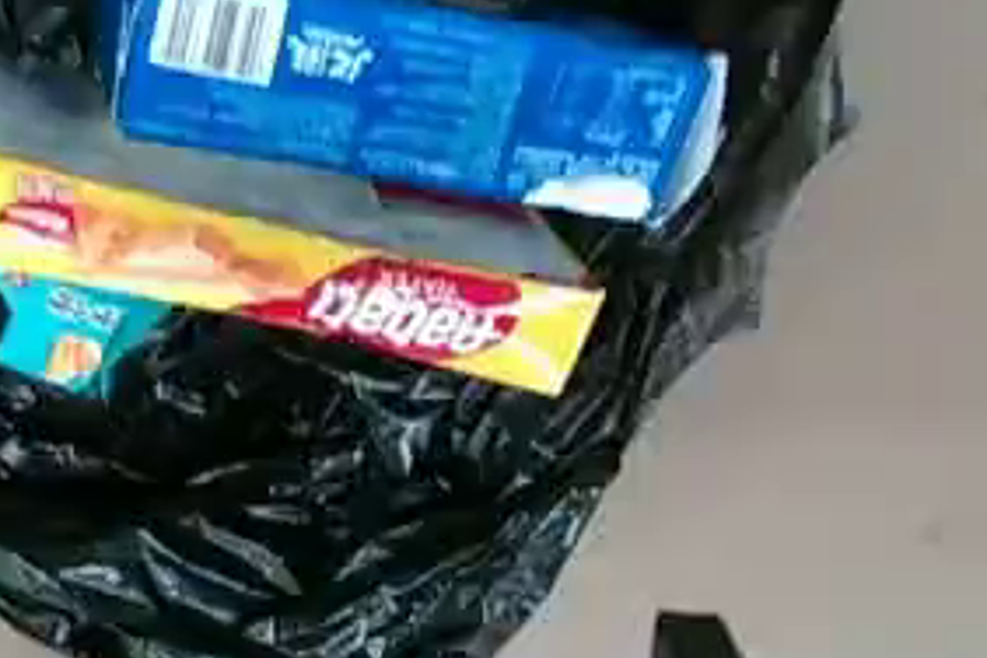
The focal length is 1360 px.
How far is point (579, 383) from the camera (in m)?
0.48
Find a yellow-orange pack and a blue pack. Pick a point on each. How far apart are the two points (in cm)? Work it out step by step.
Yellow-orange pack: pixel (19, 176), depth ≈ 35.2 cm
Blue pack: pixel (236, 54), depth ≈ 37.8 cm
Difference across the image ≈ 6.4 cm
Depth difference = 37.8 - 35.2 = 2.6 cm
Straight-line distance = sqrt(difference across the image^2 + depth difference^2) = sqrt(6.4^2 + 2.6^2) = 6.9 cm
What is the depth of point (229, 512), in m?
0.51
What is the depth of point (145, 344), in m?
0.48
